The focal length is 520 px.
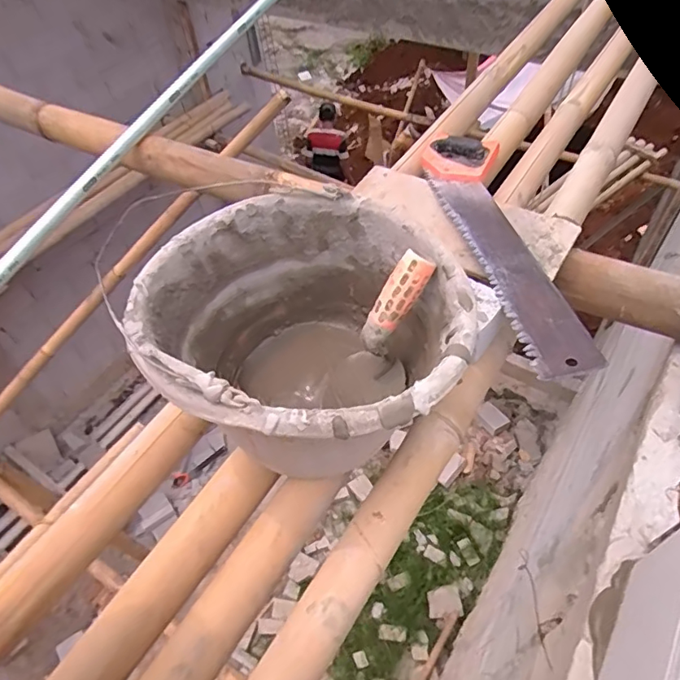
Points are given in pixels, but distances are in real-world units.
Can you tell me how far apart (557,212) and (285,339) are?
17.27 inches

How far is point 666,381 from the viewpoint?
0.700 metres

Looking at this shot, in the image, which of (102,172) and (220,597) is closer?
(220,597)

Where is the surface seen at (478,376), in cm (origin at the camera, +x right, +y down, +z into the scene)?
(16.0, 4.2, 60.0)

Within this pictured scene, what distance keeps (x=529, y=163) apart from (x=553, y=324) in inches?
15.75

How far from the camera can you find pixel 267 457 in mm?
484

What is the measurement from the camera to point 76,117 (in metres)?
1.322

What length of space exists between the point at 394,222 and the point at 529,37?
86.8 centimetres

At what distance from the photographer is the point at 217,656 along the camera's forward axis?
463mm

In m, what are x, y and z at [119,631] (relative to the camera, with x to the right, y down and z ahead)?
(-0.200, 0.264, 0.471)

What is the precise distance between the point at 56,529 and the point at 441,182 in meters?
0.660

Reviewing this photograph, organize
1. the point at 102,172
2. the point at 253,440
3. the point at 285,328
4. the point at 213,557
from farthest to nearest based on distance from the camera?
the point at 102,172 > the point at 285,328 > the point at 213,557 > the point at 253,440

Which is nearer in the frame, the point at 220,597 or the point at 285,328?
the point at 220,597

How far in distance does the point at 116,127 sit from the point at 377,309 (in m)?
1.162

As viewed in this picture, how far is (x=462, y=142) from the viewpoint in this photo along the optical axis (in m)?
0.835

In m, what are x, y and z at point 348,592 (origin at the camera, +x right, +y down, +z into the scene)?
(0.008, 0.229, 0.471)

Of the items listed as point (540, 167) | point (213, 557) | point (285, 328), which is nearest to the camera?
point (213, 557)

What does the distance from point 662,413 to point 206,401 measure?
588 mm

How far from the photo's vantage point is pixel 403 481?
0.527 metres

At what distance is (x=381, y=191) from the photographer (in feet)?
2.585

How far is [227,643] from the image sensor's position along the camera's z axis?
469 millimetres

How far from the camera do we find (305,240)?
1.771 feet

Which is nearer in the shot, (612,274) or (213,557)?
(213,557)
